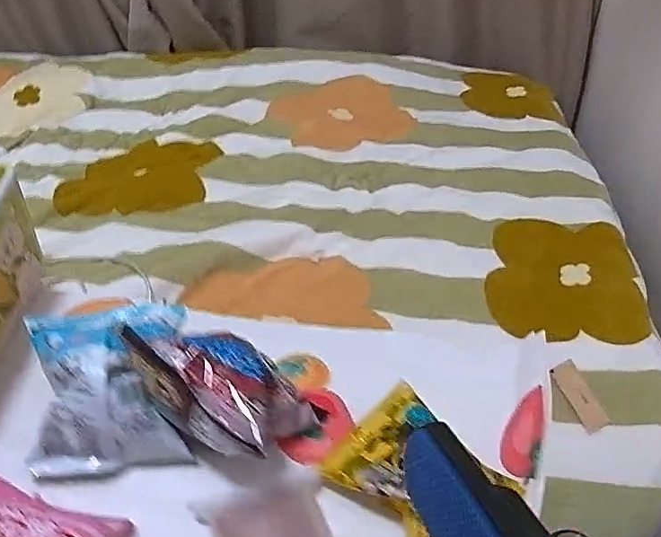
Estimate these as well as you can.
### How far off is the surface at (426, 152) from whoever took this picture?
Maybe 90.7 cm.

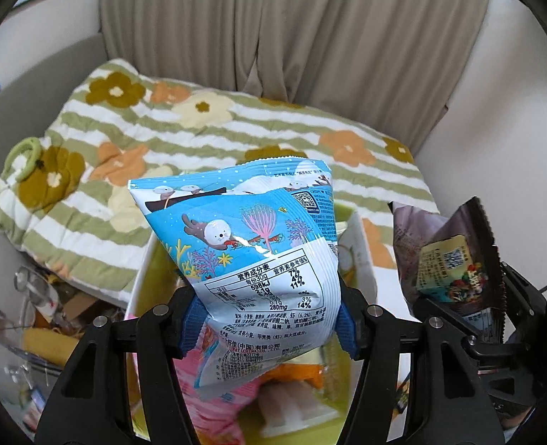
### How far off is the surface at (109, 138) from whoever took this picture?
Maybe 58.8 cm.

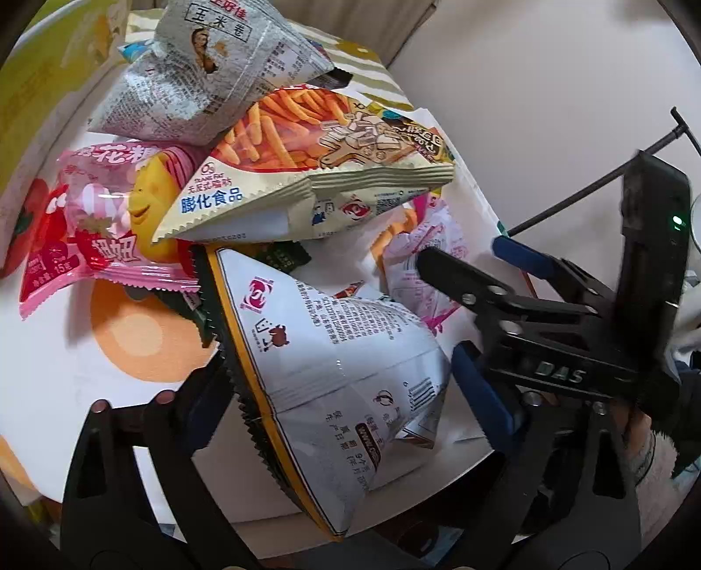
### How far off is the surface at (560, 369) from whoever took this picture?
Maybe 6.8 cm.

